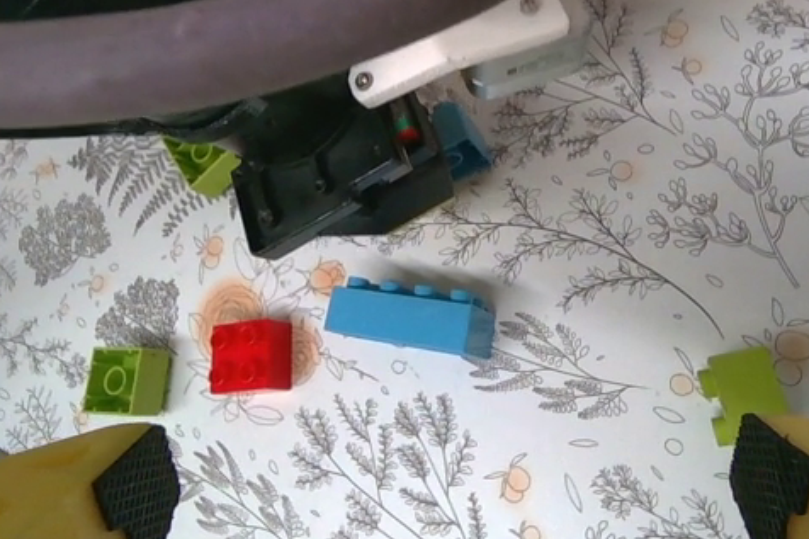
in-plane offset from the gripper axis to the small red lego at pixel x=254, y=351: 86 mm left and 118 mm down
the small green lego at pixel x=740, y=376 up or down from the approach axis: down
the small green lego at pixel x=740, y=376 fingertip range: 157 mm
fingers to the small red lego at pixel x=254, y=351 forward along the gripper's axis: 173 mm
